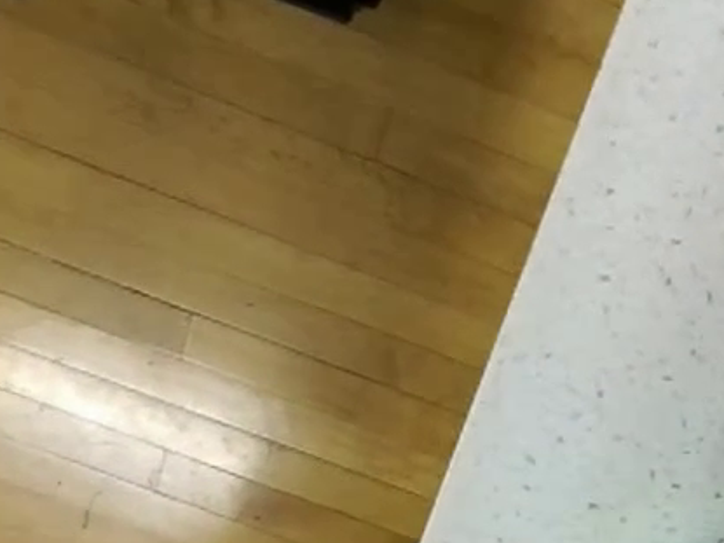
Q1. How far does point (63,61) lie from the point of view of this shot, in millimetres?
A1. Close to 1293 millimetres.

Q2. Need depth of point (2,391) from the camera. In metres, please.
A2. Its depth is about 1.435 metres.

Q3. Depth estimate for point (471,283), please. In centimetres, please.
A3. The depth is 126.3 centimetres.

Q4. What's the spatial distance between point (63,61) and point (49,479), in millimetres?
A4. The distance is about 450 millimetres.

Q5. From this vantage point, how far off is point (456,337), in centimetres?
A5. Around 128.8 centimetres.

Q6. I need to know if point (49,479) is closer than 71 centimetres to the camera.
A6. Nope

